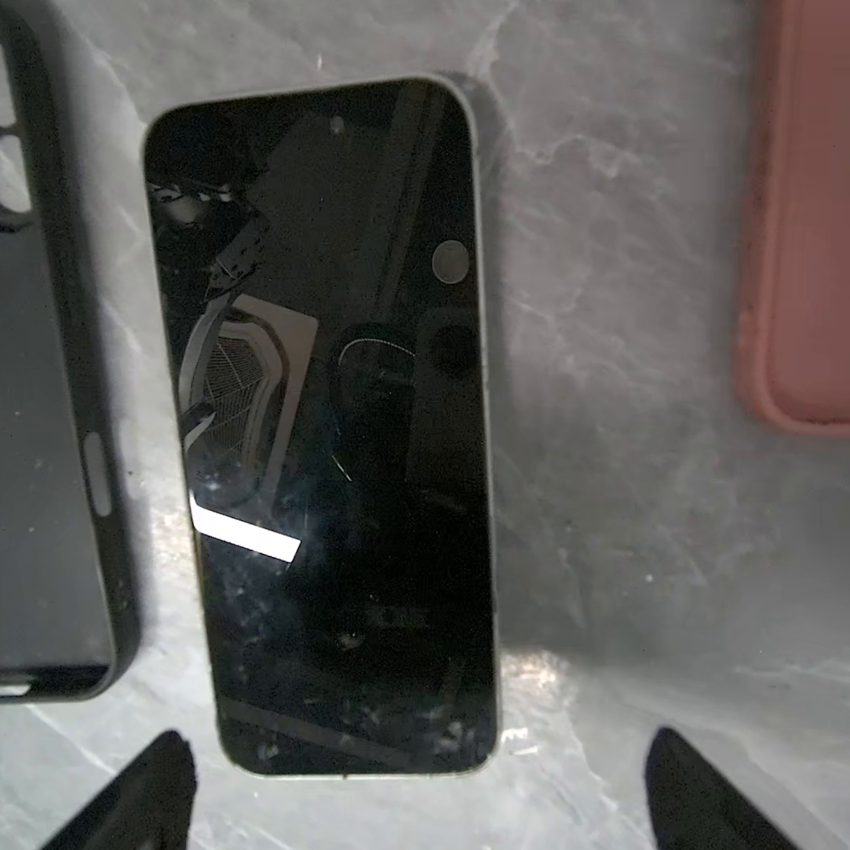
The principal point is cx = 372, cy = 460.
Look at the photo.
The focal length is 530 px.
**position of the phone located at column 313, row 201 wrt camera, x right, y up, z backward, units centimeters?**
[-2.1, 5.1, -11.2]

